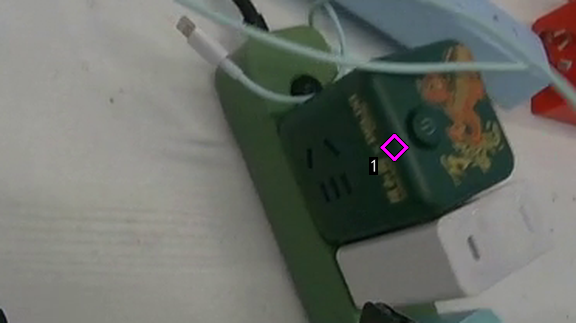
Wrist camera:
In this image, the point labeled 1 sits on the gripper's right.
